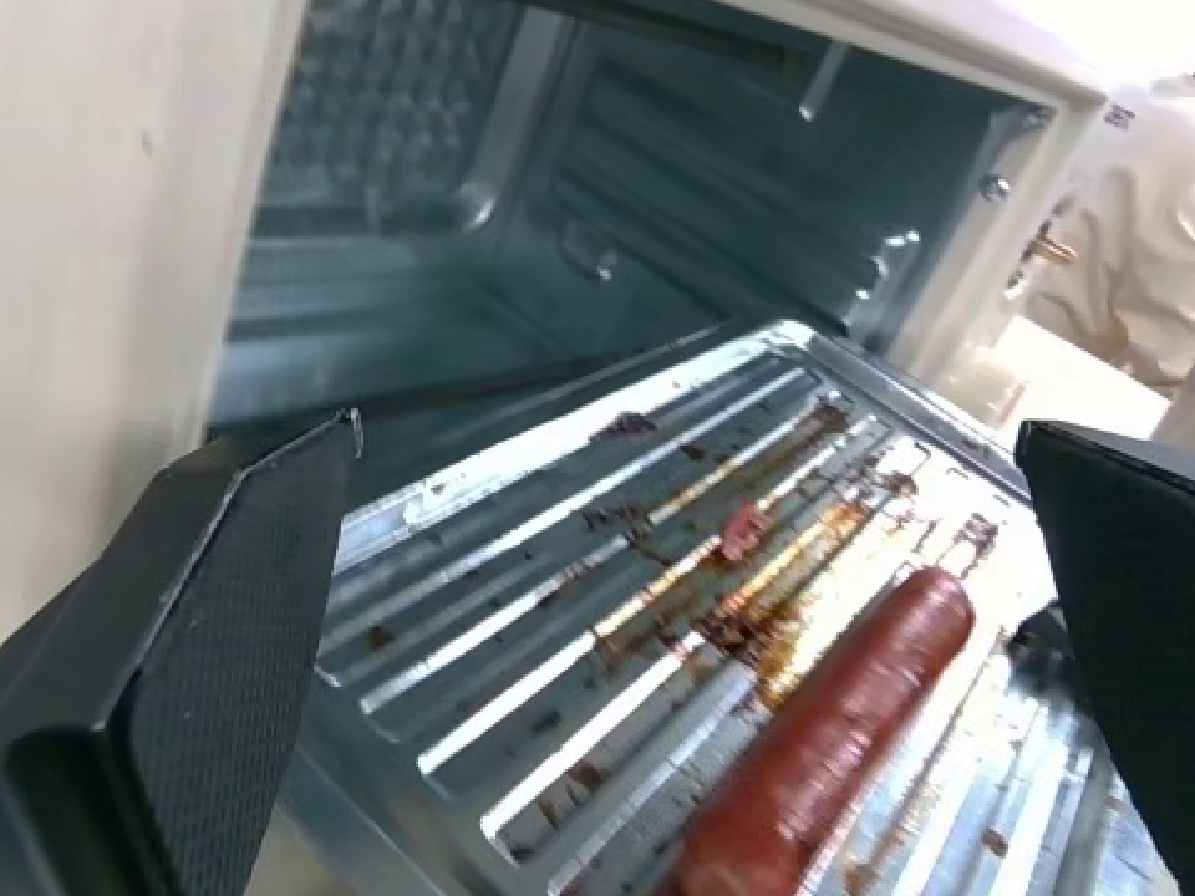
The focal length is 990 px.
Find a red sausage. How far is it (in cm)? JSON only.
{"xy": [760, 827], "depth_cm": 15.4}
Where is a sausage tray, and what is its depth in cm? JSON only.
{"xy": [551, 660], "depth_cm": 21.0}
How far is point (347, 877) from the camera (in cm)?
15.1
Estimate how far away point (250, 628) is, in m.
0.075
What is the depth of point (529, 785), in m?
0.180
